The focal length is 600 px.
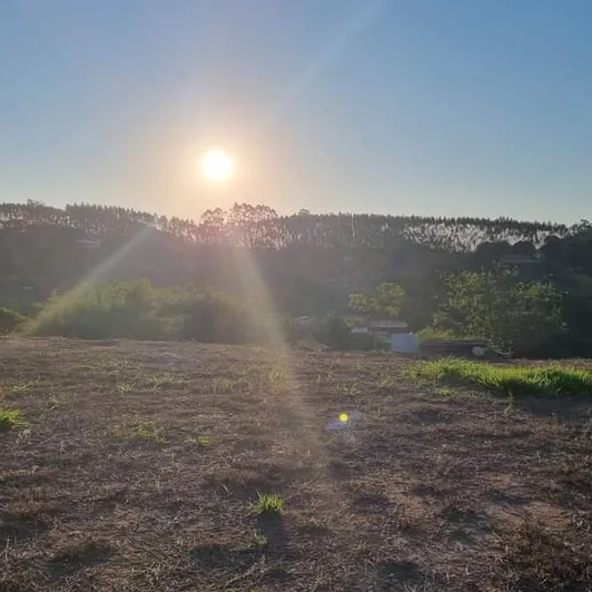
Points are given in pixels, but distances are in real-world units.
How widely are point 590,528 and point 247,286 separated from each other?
31.0 meters

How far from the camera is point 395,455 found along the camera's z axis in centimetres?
344

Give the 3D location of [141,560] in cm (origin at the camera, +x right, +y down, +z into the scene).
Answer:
(-54, 93, 208)

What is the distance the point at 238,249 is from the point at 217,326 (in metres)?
29.2

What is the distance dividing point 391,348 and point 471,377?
6.96m

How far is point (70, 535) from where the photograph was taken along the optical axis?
2255 mm

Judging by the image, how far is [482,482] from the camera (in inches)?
119

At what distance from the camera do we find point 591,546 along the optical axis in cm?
229

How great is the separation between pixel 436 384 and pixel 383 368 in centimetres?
127

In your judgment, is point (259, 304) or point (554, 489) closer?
point (554, 489)

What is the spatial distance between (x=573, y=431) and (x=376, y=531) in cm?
227

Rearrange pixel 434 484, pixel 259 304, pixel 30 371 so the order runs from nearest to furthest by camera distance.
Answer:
pixel 434 484, pixel 30 371, pixel 259 304

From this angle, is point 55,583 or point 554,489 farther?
point 554,489

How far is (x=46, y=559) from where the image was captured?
81.7 inches

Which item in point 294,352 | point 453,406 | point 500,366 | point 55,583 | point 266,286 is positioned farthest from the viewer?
point 266,286

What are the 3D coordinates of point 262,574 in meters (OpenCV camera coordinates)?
(-0.11, 0.94, 2.02)

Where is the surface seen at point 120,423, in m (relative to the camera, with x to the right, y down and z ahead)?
(-1.16, 0.84, 3.93)

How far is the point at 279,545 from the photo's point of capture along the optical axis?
2233 millimetres

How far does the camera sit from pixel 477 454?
3.49 meters

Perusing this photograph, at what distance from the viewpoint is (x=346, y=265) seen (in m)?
42.8

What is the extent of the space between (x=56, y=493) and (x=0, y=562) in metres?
0.63

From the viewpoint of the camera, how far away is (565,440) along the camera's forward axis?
12.6 feet

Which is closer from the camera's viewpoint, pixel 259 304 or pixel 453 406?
pixel 453 406
